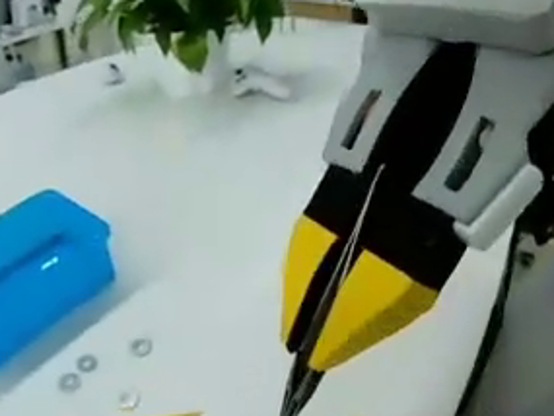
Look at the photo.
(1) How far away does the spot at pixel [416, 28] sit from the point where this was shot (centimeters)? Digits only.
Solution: 13.0
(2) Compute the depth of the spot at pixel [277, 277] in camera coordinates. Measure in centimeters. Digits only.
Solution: 34.1
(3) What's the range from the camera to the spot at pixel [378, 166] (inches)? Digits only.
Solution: 5.4
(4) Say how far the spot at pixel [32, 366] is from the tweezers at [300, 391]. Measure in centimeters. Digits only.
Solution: 22.7
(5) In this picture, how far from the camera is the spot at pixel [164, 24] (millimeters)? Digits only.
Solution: 632
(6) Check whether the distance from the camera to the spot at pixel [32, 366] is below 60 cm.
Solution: yes
